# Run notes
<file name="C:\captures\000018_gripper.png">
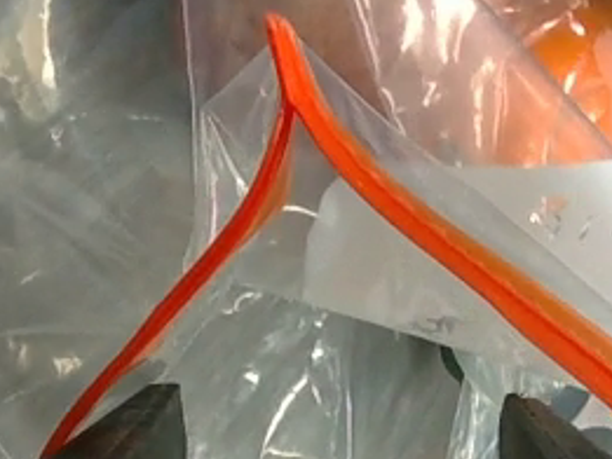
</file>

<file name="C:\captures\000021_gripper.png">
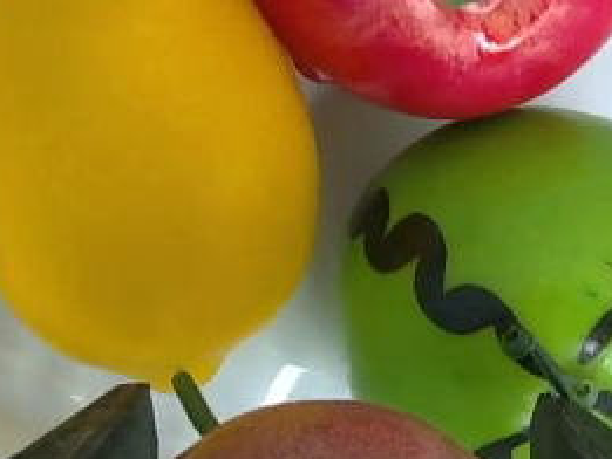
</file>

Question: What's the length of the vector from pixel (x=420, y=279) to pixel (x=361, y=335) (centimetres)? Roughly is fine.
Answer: 2 cm

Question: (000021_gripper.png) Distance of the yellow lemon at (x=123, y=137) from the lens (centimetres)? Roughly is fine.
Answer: 15 cm

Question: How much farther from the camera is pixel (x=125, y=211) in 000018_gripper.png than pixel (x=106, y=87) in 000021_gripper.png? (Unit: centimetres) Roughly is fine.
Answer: 3 cm

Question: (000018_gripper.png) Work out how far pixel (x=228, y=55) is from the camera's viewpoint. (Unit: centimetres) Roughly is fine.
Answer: 18 cm

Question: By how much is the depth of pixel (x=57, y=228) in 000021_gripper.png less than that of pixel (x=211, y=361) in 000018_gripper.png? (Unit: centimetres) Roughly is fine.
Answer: 6 cm

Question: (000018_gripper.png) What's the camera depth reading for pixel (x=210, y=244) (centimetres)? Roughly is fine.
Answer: 19 cm

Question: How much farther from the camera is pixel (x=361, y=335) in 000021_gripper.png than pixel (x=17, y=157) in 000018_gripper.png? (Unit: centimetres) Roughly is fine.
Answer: 2 cm

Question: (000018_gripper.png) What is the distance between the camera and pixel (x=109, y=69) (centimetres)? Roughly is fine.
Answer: 17 cm

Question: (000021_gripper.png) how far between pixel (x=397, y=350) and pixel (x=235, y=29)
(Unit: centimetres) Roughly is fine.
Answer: 6 cm

